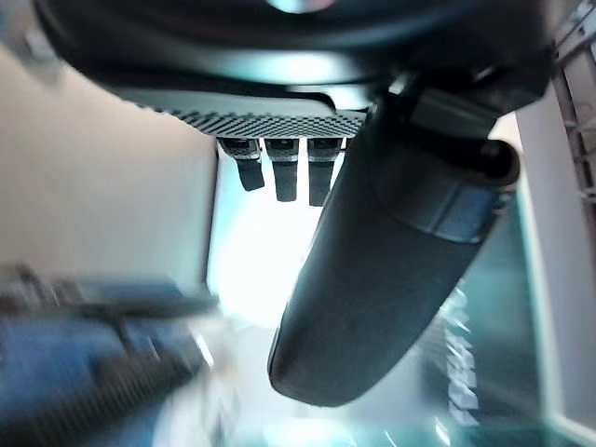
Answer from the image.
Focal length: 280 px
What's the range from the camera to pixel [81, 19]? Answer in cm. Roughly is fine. 4
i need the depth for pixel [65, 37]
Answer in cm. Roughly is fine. 4
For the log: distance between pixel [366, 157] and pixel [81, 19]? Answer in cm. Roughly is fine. 5
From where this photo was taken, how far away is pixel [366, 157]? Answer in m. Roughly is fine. 0.06
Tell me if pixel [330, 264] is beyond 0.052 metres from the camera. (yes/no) Yes.
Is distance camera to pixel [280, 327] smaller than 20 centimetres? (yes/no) Yes.
